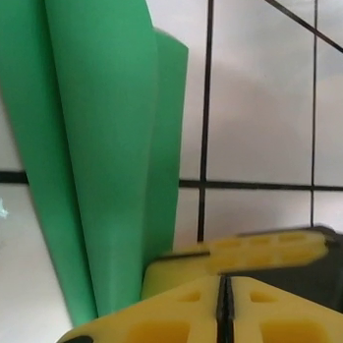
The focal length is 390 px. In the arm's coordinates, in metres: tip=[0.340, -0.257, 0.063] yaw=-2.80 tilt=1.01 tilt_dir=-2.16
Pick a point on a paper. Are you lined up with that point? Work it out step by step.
Paper: pixel (96, 111)
Spot straight below the gripper: (118, 269)
Error right in the picture ≈ -0.012 m
Error up in the picture ≈ 0.048 m
Picture right, in the arm's axes = (cos(yaw), sin(yaw)) = (cos(-2.80), sin(-2.80)) = (-0.942, -0.335)
Picture up, in the arm's axes = (-sin(yaw), cos(yaw)) = (0.335, -0.942)
Move = error right * picture right + error up * picture up = -0.012 * (-0.942, -0.335) + 0.048 * (0.335, -0.942) = (0.027, -0.041) m
Goal = tip + move = (0.340, -0.257) + (0.027, -0.041) = (0.367, -0.298) m
Length of the move = sqrt(0.027^2 + (-0.041)^2) = 0.049 m
Lined up (within 0.02 m)? 0.049 >= 0.02, so no
